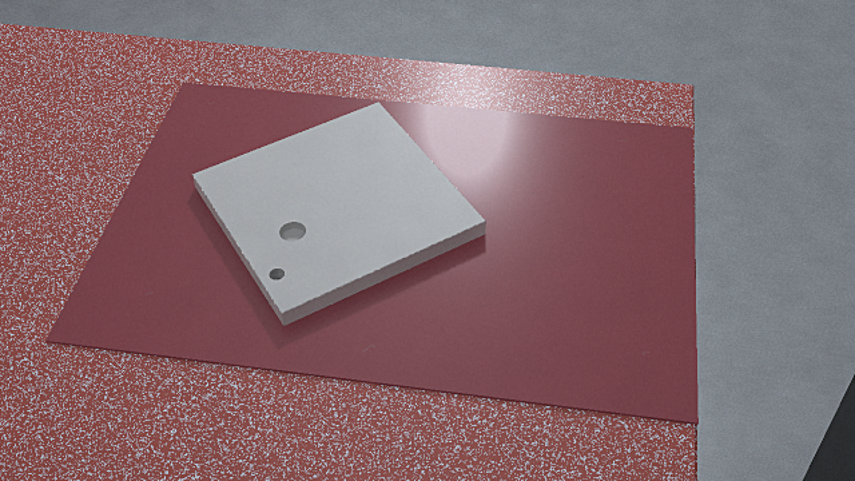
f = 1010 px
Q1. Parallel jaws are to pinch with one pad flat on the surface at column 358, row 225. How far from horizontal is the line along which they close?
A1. 90°

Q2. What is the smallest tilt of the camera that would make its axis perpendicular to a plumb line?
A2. 47°

